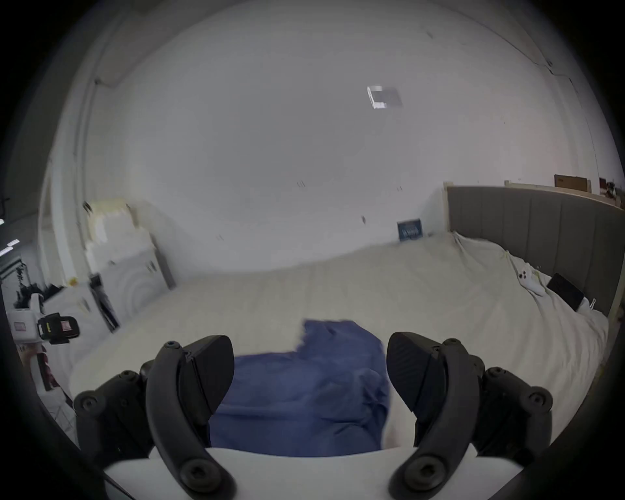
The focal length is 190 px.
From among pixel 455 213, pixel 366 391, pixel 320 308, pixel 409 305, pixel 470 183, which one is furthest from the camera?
pixel 470 183

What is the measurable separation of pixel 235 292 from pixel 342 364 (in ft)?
2.349

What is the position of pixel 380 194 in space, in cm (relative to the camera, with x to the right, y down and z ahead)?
(43.0, -35.2, 108.9)

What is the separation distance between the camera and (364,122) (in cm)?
96.5

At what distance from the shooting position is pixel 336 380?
326mm

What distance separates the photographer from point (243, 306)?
74.1cm

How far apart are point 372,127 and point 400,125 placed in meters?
0.200

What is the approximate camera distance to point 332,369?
0.355 m

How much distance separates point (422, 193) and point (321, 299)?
97.7 centimetres

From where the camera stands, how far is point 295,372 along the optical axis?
369 mm

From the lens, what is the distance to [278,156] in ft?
3.449

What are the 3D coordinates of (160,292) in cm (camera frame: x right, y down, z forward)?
(-118.8, 32.9, 110.9)

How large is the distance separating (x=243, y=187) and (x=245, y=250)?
0.432 metres

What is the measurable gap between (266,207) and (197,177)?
589 mm

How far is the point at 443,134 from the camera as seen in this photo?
3.059 ft

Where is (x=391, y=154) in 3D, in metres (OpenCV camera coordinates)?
(0.500, -0.614, 1.013)

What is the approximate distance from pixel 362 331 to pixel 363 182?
2.998ft

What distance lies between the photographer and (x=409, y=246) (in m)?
0.956

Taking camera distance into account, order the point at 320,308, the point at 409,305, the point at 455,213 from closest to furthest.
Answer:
the point at 409,305 → the point at 320,308 → the point at 455,213

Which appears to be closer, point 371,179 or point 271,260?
point 371,179

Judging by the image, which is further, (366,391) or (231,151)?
(231,151)

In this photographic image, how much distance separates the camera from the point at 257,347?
18.88 inches
